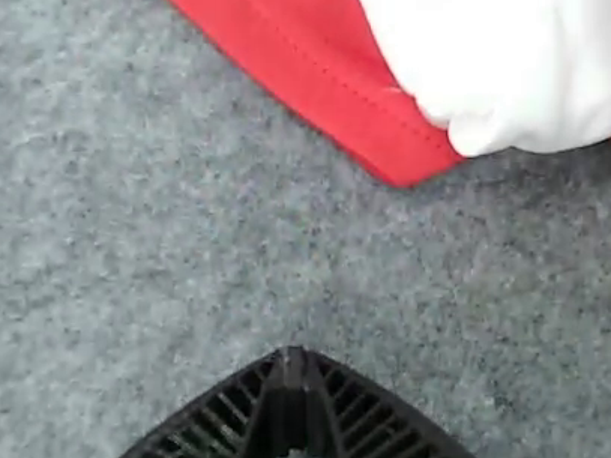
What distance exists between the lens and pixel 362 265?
134mm

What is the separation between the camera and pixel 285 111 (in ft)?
0.456

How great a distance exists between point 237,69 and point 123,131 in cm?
2.6

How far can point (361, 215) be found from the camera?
0.135 meters

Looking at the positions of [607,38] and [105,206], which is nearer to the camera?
[607,38]

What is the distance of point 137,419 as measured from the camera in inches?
5.07

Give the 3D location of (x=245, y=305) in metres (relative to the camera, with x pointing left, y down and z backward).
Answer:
(0.012, 0.015, -0.133)

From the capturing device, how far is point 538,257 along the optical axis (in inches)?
5.20

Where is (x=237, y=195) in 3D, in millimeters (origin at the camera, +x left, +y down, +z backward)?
(13, -7, -137)

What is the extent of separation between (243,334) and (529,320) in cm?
5.5

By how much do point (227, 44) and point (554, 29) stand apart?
0.207ft

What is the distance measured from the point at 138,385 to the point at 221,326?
0.019 meters

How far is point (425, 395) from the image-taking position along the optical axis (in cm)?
12.9

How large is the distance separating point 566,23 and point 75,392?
0.364 feet

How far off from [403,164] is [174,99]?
0.048 m

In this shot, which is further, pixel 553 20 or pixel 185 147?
pixel 185 147

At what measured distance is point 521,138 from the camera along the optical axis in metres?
0.122

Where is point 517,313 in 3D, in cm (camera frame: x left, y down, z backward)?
(-4.1, 1.6, -13.1)

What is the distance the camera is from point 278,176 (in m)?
0.137

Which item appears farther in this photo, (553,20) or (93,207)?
(93,207)

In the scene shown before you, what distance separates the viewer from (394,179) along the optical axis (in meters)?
0.133
